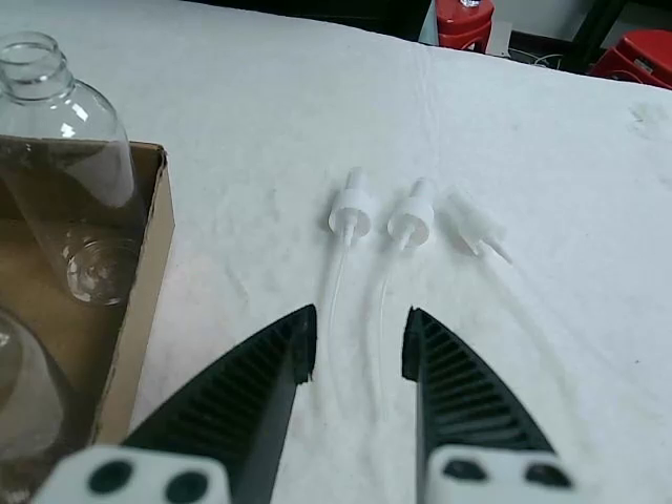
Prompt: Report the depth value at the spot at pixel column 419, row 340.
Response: 12.2 cm

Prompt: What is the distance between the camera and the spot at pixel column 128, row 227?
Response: 20.1 cm

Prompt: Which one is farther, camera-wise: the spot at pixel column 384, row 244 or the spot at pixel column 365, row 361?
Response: the spot at pixel column 384, row 244

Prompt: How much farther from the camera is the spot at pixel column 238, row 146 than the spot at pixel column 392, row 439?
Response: 9.0 cm

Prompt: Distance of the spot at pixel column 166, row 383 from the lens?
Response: 20.0 cm

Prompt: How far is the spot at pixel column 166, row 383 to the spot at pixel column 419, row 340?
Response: 12.6 cm

